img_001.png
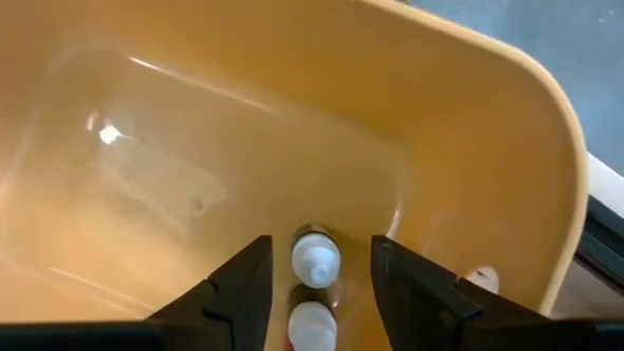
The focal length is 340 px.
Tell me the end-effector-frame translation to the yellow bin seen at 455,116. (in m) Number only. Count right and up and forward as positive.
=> (0.042, 0.040, 0.015)
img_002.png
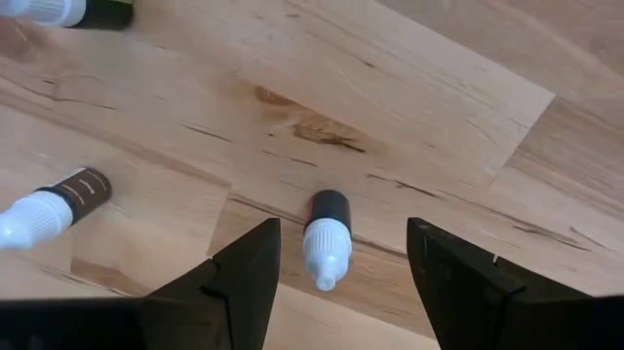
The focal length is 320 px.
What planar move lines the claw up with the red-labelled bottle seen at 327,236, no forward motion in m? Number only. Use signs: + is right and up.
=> (-0.007, -0.002)
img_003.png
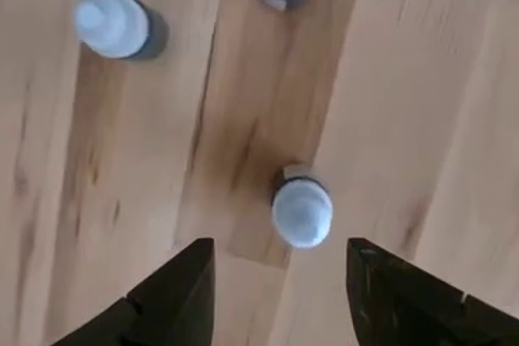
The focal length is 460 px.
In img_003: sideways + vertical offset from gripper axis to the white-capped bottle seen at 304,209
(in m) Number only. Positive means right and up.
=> (0.006, 0.004)
